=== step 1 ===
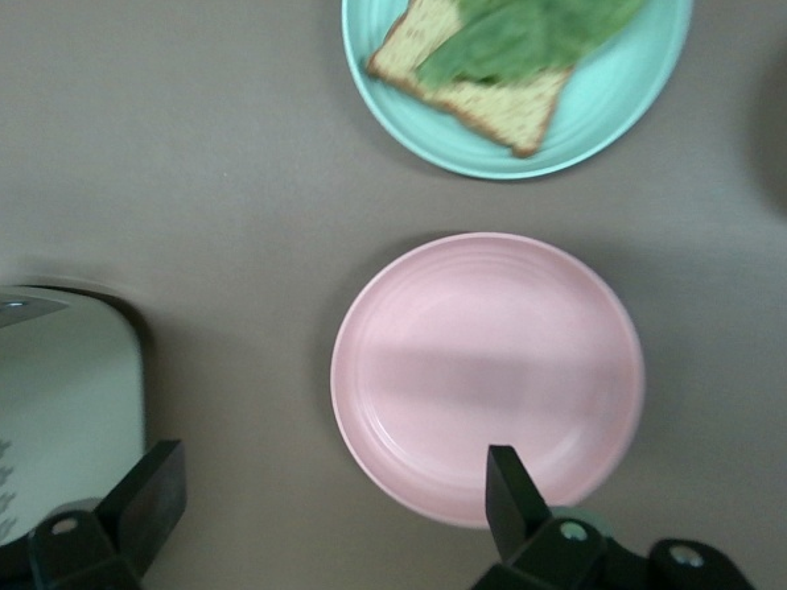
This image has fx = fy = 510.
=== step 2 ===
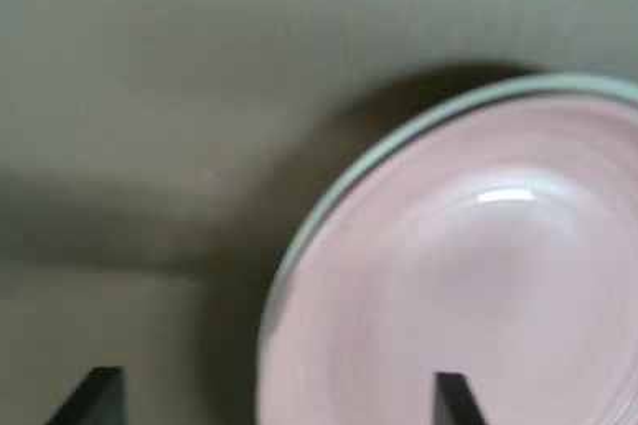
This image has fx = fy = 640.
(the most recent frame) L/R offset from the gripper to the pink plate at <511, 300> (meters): right: 0.08
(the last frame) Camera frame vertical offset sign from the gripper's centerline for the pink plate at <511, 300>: up
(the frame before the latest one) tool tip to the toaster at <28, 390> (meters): 0.18
